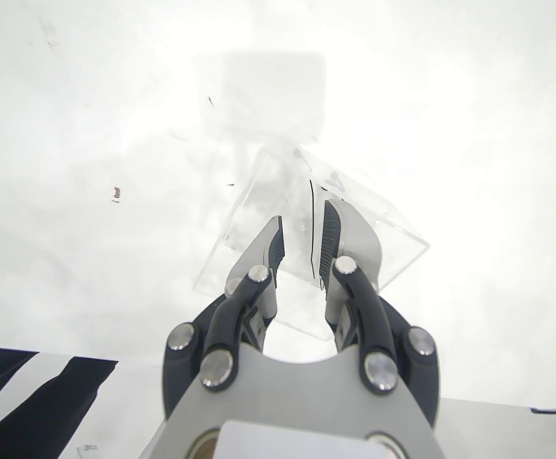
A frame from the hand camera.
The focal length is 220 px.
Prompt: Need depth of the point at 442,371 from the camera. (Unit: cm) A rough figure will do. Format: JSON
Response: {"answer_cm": 22}

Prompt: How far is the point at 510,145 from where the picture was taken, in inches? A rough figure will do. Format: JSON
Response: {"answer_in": 4}

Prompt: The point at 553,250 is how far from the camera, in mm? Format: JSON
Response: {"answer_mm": 134}

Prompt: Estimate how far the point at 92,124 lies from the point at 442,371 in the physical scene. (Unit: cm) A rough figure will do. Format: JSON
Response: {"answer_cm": 36}

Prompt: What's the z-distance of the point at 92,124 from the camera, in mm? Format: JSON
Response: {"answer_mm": 129}

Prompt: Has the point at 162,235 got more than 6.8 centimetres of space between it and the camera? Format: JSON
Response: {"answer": true}

